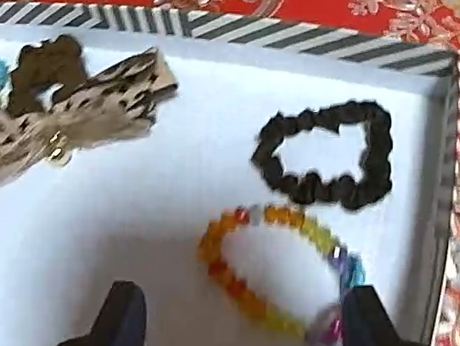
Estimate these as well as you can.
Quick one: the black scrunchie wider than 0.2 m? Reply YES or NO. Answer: NO
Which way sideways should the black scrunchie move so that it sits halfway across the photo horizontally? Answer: left
